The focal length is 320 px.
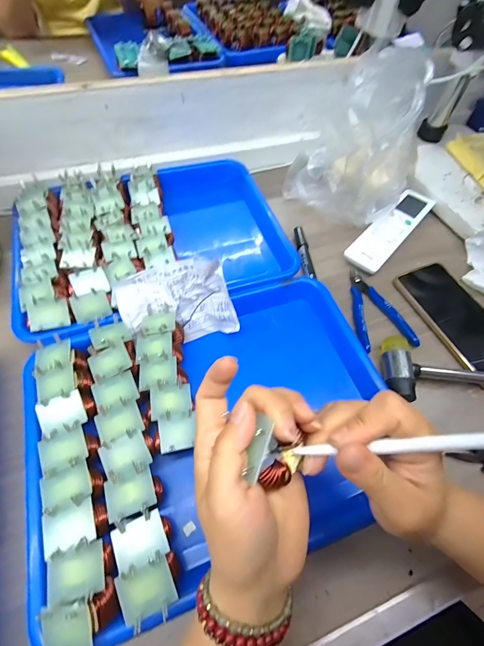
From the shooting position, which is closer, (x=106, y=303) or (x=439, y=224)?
(x=106, y=303)

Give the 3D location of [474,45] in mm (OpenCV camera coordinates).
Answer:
(296, -355, 403)

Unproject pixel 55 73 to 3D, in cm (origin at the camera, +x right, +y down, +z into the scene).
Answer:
(-36.3, -48.6, 61.5)

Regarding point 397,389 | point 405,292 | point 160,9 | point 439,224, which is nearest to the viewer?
point 397,389

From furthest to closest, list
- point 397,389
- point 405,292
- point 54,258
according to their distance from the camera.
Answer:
point 405,292, point 54,258, point 397,389

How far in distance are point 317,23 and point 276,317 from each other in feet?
2.627

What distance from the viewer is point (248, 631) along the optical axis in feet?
0.537

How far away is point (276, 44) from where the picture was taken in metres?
0.745

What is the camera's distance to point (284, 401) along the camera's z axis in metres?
0.182

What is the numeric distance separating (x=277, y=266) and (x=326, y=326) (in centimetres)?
10.9

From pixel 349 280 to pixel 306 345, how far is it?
116 mm

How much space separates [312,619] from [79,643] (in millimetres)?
166

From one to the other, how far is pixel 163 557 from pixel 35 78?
0.812 meters

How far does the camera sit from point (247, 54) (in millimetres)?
708

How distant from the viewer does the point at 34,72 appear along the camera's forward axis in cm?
61.1

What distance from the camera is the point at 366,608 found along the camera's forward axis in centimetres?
25.1

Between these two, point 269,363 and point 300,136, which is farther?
point 300,136

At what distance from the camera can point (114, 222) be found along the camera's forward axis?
392 millimetres

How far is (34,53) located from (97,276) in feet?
2.303

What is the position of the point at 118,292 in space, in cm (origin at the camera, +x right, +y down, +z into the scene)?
(-12.9, -3.2, 33.0)

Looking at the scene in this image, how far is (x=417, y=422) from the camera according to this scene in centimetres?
17.2

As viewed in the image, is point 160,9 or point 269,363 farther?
point 160,9

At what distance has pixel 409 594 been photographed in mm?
256
